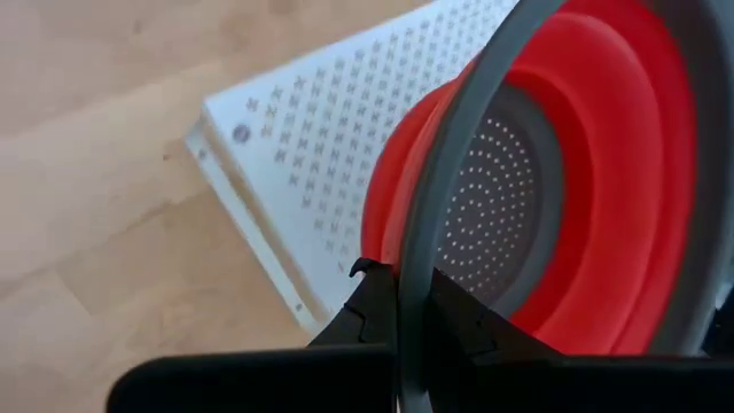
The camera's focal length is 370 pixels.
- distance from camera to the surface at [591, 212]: 18.0 centimeters.
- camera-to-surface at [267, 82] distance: 21.0 centimeters.
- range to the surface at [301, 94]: 22.1 centimeters.
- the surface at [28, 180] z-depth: 26.1 centimeters.
